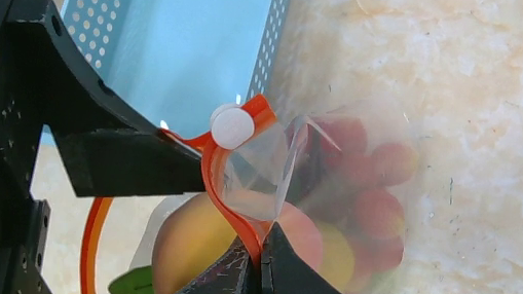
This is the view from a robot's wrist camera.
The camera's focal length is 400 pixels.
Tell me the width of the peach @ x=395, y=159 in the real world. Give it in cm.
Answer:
4.0 cm
